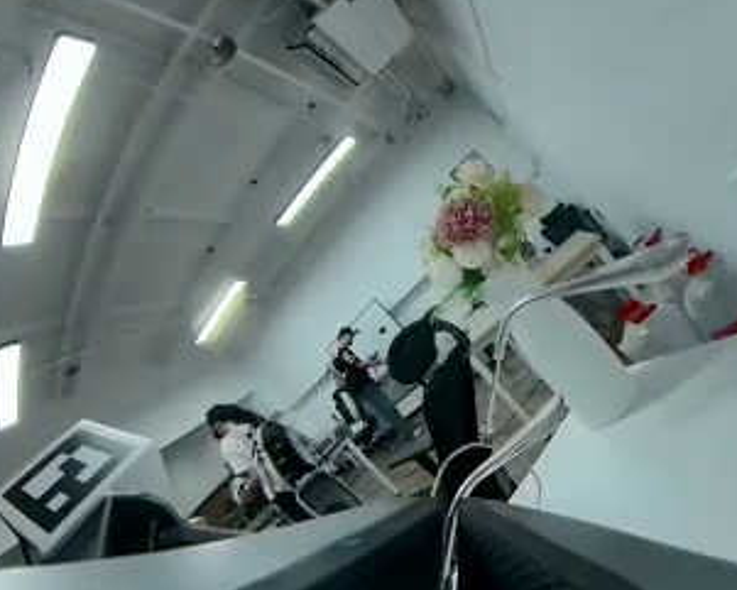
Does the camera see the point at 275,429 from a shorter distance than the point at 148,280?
Yes.

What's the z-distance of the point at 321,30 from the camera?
7.6ft.

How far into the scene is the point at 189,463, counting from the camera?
17.3ft.

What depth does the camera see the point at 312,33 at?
7.8ft.

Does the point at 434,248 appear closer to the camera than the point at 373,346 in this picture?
Yes.

